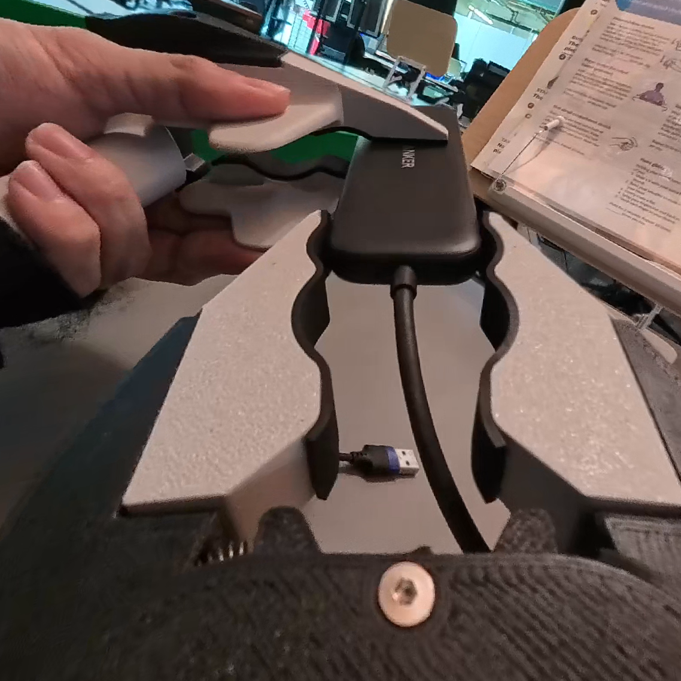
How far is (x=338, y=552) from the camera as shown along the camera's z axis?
0.686ft

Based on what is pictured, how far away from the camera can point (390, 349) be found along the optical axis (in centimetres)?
33.7

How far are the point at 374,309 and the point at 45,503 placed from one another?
31.2cm

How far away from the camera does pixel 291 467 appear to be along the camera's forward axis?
0.244 feet

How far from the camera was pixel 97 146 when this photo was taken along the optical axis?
15.5 cm

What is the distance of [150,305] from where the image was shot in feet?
0.964

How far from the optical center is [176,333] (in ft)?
0.308

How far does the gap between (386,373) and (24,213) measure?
21.8 centimetres

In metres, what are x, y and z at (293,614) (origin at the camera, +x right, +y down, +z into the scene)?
(-0.004, 0.026, 0.055)

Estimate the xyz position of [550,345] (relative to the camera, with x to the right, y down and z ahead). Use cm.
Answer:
(3.8, 0.1, 8.3)

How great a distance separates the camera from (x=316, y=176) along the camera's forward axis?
0.184 meters

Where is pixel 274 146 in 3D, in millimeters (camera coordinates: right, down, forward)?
(-19, -58, 139)

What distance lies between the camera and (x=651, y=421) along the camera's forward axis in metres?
0.070

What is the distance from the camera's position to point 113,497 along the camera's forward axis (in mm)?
71

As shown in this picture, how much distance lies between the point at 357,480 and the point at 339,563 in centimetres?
18.6
